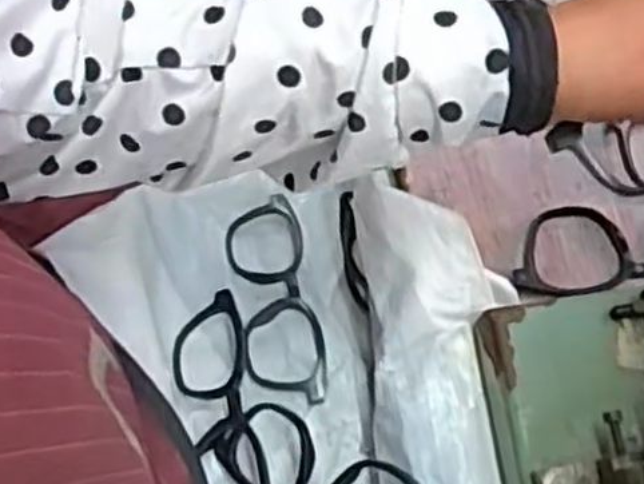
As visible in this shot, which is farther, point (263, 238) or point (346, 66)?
point (263, 238)

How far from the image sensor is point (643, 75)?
36.7 cm

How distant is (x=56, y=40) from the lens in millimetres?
364

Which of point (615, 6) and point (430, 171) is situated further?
point (430, 171)

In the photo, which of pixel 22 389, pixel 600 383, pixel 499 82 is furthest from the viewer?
pixel 600 383

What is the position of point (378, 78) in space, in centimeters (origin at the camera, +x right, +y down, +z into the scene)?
(2.2, -6.4, 37.4)

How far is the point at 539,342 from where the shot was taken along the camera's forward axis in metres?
0.454

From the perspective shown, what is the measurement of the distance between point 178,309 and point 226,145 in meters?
0.194

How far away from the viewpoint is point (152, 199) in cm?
61.4

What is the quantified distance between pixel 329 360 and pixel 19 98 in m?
0.282

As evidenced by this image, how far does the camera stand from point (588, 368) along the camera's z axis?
45.1 centimetres

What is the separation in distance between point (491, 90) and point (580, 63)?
37 mm

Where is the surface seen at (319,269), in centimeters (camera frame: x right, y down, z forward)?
(-0.1, 1.7, 60.7)

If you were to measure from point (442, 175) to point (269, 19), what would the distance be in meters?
0.176

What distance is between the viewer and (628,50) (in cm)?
36.5

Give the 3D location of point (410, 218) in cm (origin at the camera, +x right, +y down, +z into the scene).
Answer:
(4.6, -1.2, 49.7)

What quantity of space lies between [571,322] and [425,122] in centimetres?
13.2

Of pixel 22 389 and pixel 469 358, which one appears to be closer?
pixel 22 389

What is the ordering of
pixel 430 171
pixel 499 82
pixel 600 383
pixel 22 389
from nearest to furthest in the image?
pixel 22 389 < pixel 499 82 < pixel 600 383 < pixel 430 171

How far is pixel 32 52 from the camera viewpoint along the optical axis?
1.165ft

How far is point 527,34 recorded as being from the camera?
36.1cm

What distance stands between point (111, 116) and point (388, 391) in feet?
0.666

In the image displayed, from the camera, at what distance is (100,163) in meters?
0.413
